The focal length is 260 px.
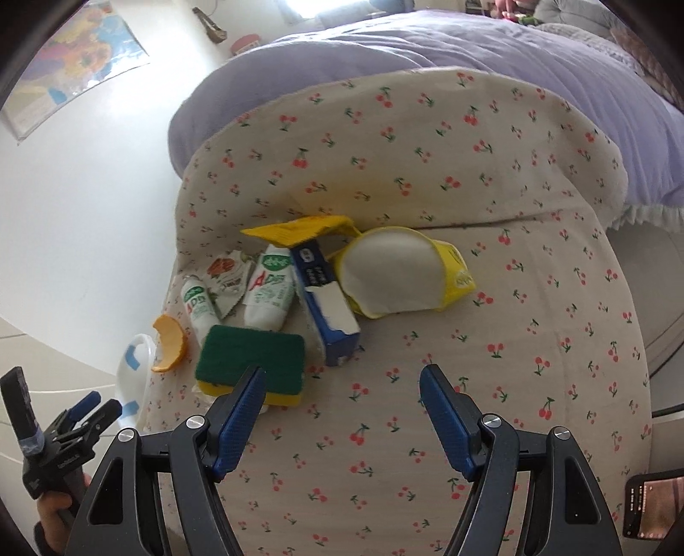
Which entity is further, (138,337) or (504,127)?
(138,337)

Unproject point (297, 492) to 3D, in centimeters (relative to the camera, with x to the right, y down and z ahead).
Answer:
(-4.0, 16.7, 18.3)

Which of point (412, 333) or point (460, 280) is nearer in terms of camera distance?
point (460, 280)

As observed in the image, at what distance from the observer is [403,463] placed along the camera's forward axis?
0.17 meters

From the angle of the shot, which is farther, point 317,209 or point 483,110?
point 317,209

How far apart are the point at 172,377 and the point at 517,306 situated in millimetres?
403

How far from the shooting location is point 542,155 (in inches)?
7.24

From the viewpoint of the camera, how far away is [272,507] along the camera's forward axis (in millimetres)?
181

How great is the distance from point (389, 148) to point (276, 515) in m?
0.34

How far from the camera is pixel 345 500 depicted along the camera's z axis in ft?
0.56

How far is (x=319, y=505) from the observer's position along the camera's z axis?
0.566 feet

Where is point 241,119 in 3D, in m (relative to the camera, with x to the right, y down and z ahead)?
(-0.093, -0.165, 0.184)

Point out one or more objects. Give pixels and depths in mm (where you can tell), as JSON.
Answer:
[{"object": "bed", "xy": [443, 46]}, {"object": "blue carton", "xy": [325, 302], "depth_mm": 185}, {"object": "crushed yellow paper cup", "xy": [398, 272], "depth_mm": 186}]

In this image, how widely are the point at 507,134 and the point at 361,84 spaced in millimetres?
136

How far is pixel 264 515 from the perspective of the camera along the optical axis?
178 mm

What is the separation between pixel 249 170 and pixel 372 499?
0.30m

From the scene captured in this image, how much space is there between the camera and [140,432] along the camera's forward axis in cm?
27.6

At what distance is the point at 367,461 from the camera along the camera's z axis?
18.0cm
